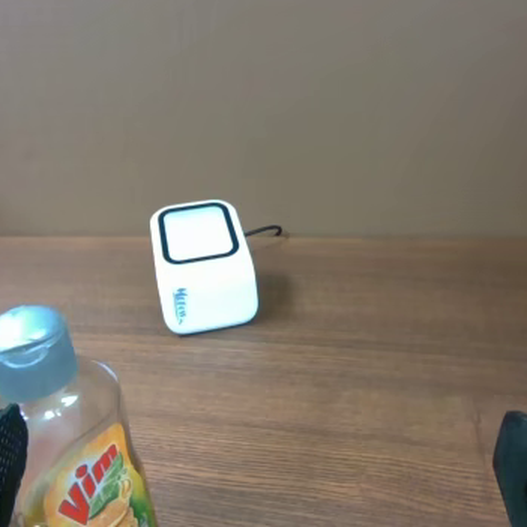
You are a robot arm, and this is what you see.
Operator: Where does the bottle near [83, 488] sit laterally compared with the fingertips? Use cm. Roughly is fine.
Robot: Left 7 centimeters.
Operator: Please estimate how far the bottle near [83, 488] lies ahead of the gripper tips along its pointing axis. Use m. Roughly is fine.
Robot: 0.06 meters.
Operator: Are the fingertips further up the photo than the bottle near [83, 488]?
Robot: Yes.
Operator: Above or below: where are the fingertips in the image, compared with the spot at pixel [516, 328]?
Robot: Below.
